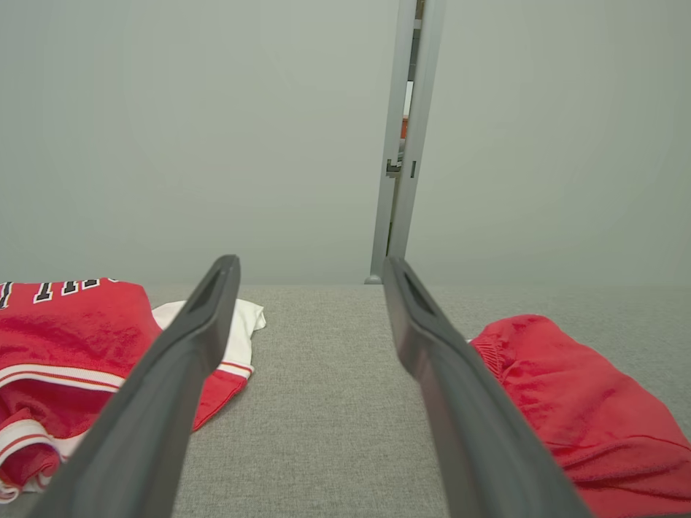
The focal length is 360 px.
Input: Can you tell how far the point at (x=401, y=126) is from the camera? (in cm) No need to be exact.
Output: The point at (x=401, y=126) sits about 73 centimetres away.
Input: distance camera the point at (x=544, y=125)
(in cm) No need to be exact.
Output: About 76 centimetres.
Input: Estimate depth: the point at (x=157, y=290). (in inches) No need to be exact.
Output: 18 inches, roughly.
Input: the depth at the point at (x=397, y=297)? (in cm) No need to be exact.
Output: Looks like 10 centimetres.
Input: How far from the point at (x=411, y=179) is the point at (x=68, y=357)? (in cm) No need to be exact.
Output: They're about 67 centimetres apart.
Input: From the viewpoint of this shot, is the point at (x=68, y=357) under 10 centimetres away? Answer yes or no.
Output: No.
